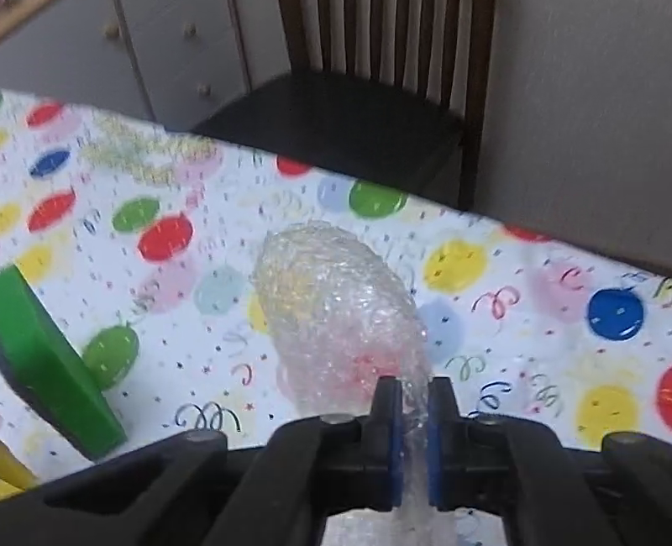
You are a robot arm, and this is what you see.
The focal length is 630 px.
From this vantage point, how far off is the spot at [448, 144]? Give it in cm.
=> Approx. 100.3cm.
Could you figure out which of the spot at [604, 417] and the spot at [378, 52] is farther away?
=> The spot at [378, 52].
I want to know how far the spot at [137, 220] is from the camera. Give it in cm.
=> Approx. 46.2cm.
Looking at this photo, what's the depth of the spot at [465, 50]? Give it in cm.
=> Approx. 96.9cm.
